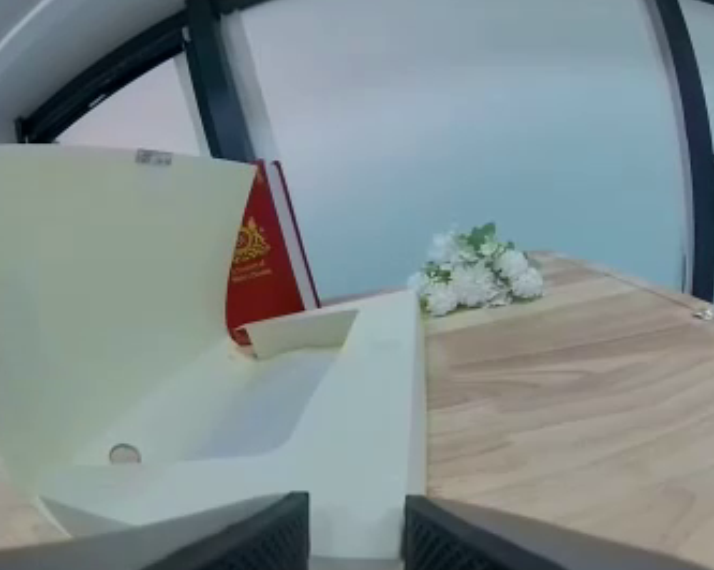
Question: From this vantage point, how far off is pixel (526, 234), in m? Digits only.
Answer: 1.034

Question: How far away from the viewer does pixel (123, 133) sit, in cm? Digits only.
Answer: 101.6

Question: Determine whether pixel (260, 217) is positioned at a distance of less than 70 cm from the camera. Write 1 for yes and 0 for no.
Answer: 1

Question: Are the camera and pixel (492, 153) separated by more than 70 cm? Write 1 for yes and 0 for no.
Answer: 1

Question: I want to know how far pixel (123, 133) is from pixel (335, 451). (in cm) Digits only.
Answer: 138.9

